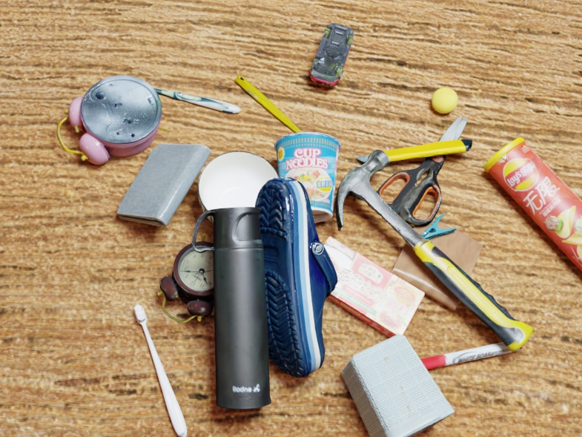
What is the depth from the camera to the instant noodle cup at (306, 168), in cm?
96.9
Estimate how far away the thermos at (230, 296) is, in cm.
85.2
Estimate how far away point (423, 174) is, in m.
1.023
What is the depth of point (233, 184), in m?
0.926
